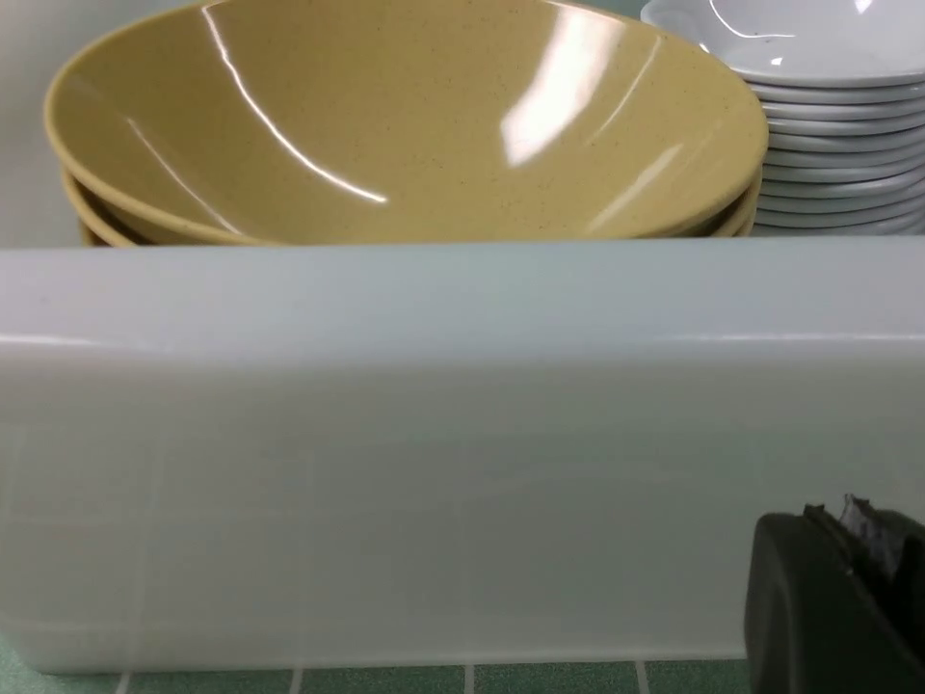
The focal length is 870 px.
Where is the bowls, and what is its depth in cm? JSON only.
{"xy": [403, 126], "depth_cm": 36.6}
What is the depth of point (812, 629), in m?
0.089
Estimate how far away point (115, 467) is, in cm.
16.7
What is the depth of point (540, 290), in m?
0.151
